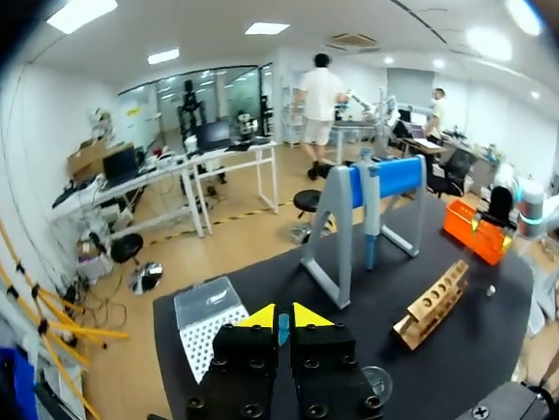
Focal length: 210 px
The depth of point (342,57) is 413 cm.
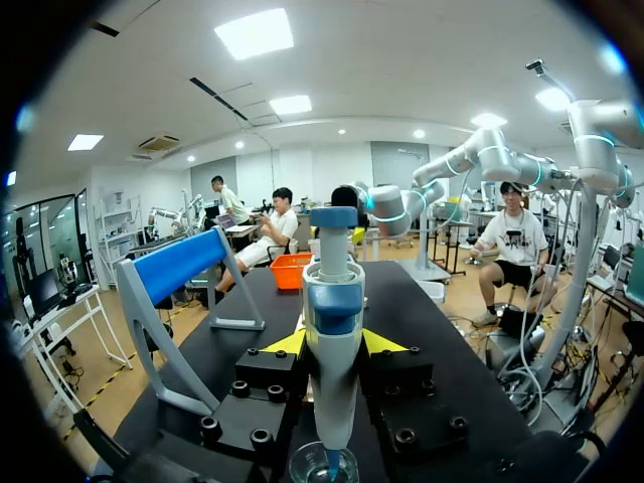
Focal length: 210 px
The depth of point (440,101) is 248 cm.
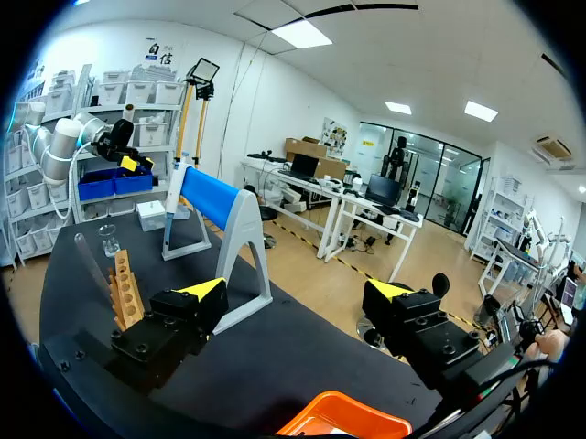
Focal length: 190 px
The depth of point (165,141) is 175 cm.
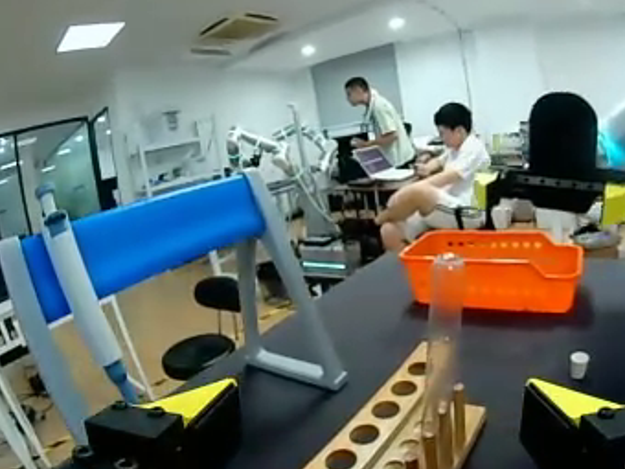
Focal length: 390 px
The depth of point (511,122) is 460 cm.
